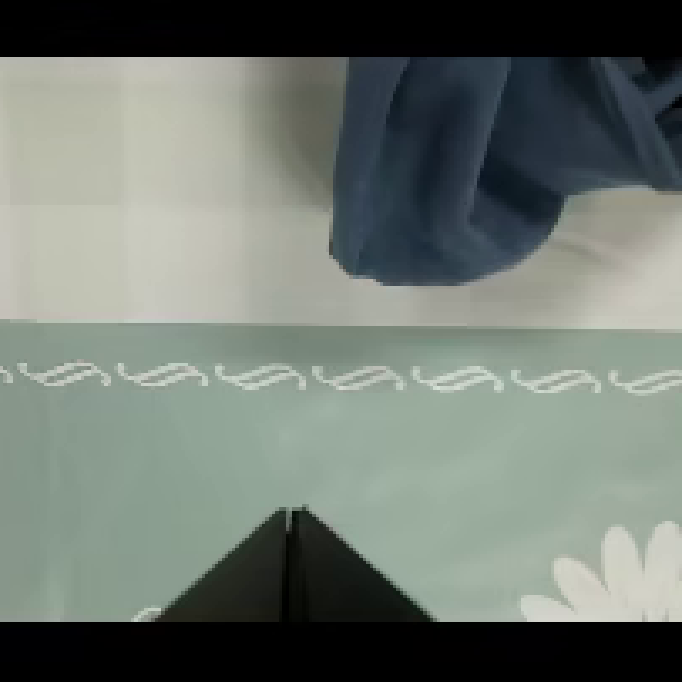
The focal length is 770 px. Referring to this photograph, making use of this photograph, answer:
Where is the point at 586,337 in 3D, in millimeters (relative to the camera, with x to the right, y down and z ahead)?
(90, -1, 293)

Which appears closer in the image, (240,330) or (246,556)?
(246,556)

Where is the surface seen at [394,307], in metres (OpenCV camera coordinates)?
(0.020, -0.012, 0.285)

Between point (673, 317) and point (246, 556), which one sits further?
point (673, 317)

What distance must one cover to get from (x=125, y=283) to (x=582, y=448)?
7.22 inches

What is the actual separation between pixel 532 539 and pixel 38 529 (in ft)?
0.64

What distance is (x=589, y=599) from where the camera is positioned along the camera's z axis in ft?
1.03

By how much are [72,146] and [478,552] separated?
216mm

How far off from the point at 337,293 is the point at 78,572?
152 millimetres

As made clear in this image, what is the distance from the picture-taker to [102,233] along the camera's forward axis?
27.1 cm

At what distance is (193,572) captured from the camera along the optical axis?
30.1 centimetres

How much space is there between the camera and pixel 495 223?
0.27 m

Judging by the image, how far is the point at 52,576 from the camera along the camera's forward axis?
29.7cm

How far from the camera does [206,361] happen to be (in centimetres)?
28.4

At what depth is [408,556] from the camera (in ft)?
1.00

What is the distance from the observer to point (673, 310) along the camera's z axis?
0.29 metres

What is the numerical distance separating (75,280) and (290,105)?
0.321 feet

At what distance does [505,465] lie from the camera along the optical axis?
30.1 centimetres

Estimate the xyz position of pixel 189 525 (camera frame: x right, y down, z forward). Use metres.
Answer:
(-0.059, 0.073, 0.296)

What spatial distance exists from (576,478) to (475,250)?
10.3cm
